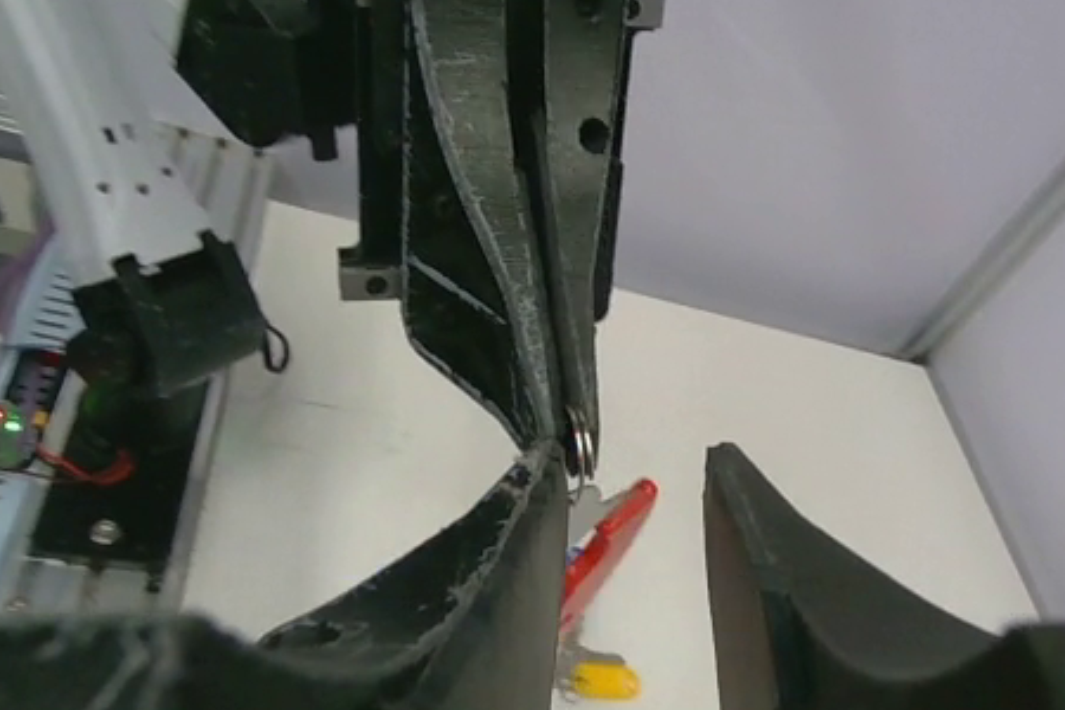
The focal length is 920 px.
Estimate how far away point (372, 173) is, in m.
0.248
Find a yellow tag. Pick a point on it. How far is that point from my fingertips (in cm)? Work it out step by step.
Where the fingertips would meet: pixel (635, 463), depth ~ 14.9 cm
Yellow tag: pixel (597, 680), depth ~ 58.3 cm
Ahead = object depth - fingertip depth = 58.3 - 14.9 = 43.4 cm
Right of the fingertips ~ -2.9 cm
Down from the fingertips ~ 18.9 cm
Distance = sqrt(ahead**2 + right**2 + down**2) = sqrt(43.4**2 + (-2.9)**2 + 18.9**2) = 47.4 cm
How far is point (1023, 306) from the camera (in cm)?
96.2
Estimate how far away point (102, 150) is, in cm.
44.9
